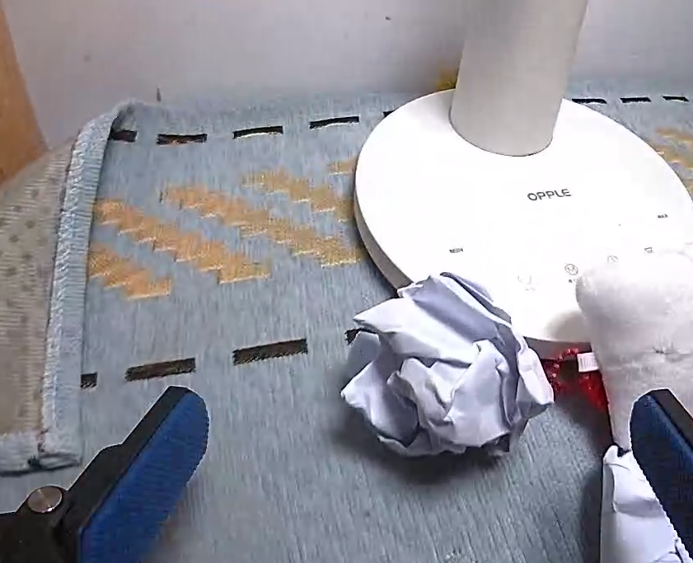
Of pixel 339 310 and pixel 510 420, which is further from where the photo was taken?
pixel 339 310

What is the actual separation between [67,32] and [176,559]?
226 mm

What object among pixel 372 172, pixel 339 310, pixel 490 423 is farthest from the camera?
pixel 372 172

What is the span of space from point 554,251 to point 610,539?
0.350ft

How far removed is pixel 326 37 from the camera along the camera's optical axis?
23.5 centimetres

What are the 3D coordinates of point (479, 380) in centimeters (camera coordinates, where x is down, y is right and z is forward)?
(2.4, 3.1, 11.6)

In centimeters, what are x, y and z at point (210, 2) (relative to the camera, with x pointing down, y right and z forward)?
(-12.8, -6.8, 20.7)

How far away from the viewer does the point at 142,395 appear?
0.16 meters

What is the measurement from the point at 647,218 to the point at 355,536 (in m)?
0.17

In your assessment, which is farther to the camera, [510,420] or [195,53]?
[195,53]

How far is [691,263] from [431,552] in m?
0.12

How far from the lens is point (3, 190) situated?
16.7 cm

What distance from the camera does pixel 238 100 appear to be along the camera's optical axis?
252mm

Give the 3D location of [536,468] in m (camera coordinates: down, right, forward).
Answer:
(0.060, 0.058, 0.145)

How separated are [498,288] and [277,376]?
0.266 feet

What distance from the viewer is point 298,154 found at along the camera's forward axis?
239 mm

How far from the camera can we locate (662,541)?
0.350 ft

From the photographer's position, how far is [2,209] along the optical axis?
0.16 meters

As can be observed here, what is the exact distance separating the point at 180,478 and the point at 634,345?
0.12m

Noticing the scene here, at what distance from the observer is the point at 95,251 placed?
7.94 inches

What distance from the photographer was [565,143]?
0.718 feet

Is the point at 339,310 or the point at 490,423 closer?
the point at 490,423

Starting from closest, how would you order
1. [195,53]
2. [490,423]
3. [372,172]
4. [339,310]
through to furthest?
[490,423] → [339,310] → [372,172] → [195,53]
